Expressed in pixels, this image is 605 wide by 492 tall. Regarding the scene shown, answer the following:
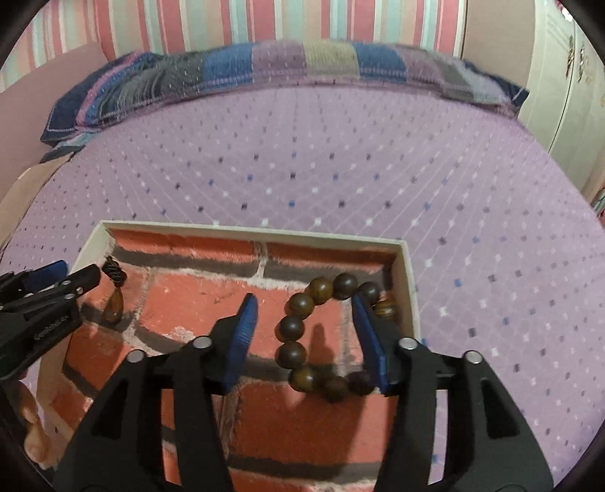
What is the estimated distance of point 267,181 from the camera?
0.279m

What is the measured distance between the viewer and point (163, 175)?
0.310 meters

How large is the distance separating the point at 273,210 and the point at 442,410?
0.815 feet

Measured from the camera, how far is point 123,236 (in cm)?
21.9

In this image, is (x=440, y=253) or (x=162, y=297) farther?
(x=440, y=253)

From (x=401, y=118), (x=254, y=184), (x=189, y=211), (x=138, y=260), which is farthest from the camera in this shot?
(x=401, y=118)

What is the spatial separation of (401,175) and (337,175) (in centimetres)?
9.1

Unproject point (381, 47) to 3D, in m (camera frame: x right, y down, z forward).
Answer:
(0.278, -0.679, 0.575)

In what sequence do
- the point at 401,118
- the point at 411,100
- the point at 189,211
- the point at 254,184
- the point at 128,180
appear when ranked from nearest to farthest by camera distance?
1. the point at 189,211
2. the point at 254,184
3. the point at 128,180
4. the point at 401,118
5. the point at 411,100

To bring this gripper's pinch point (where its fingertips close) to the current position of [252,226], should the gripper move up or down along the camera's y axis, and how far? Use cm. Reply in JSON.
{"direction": "up", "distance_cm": 5.1}

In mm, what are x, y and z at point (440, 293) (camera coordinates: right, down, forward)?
(127, 48, 184)

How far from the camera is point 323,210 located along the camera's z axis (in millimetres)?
247

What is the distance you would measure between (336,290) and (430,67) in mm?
882

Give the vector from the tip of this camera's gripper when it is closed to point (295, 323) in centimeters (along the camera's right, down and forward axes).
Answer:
(-0.6, 2.1, 2.7)

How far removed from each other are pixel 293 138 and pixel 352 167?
0.399 ft

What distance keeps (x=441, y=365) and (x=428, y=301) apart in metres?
0.131

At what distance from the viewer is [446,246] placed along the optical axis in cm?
21.6

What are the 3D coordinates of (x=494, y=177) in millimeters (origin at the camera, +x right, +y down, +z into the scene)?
(348, -115, 303)

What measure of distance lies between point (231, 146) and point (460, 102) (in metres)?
0.837

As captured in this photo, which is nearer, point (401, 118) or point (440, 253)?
point (440, 253)

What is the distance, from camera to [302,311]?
0.165 m

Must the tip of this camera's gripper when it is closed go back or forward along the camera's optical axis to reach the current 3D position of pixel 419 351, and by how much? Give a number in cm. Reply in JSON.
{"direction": "back", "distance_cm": 6.0}

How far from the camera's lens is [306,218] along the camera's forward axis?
23.9 cm

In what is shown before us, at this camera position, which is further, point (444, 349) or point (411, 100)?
point (411, 100)

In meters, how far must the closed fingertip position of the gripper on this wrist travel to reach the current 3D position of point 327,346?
0.056

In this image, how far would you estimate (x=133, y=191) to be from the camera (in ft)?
0.968

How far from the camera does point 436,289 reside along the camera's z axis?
0.614 ft
